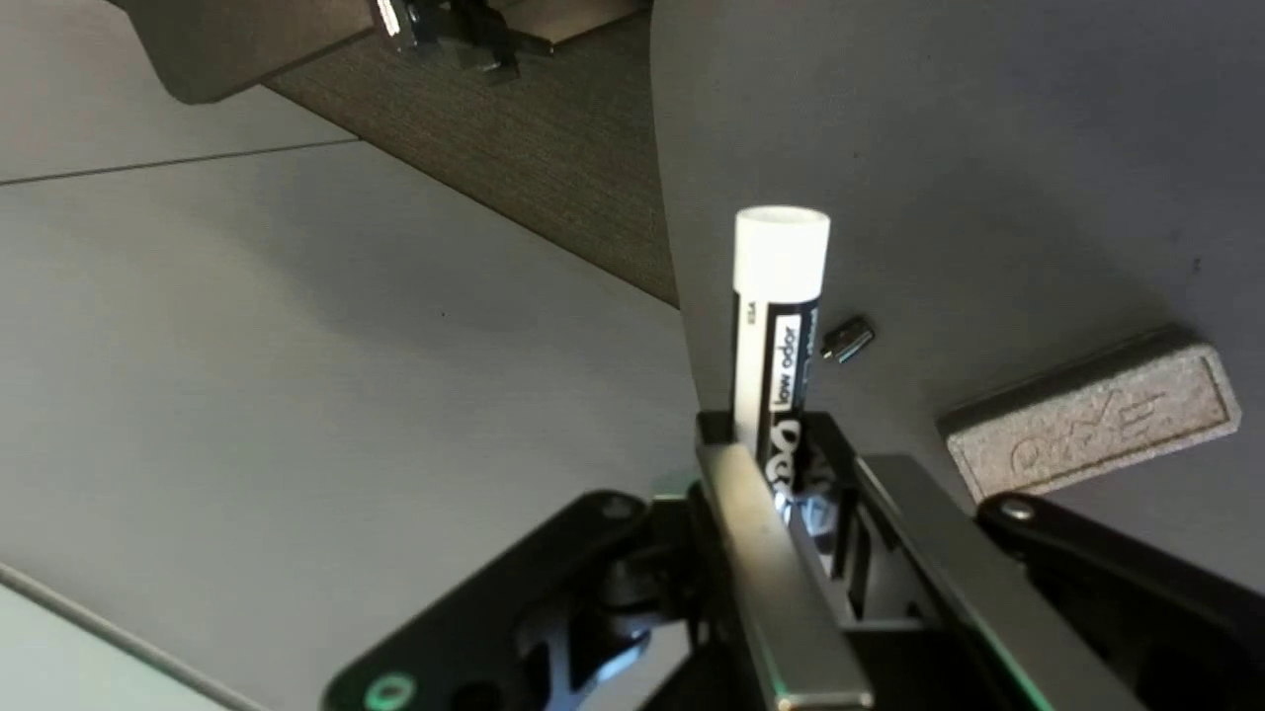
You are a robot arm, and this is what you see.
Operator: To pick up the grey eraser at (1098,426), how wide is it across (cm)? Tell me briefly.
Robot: I'd estimate 5.6 cm.
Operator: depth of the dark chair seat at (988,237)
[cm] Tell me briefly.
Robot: 36.5 cm from the camera.
